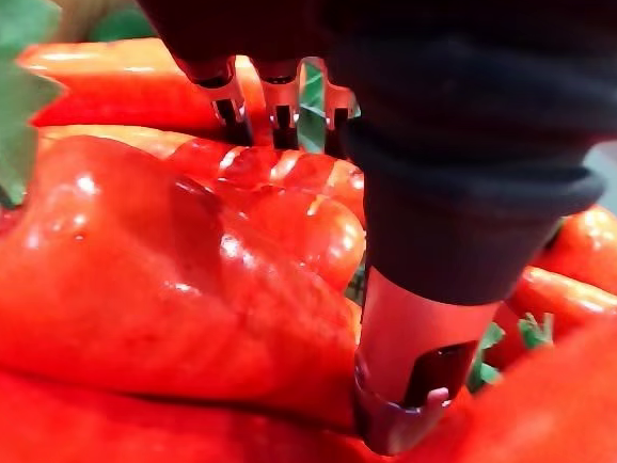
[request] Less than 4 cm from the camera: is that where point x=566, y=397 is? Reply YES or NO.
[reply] NO
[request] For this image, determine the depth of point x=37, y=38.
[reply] 13.1 cm.
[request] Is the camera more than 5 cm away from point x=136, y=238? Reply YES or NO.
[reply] YES
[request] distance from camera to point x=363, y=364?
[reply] I'd estimate 8.0 cm.
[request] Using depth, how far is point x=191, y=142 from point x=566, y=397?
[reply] It's about 13.1 cm.
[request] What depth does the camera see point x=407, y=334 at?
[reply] It's about 6.9 cm away.
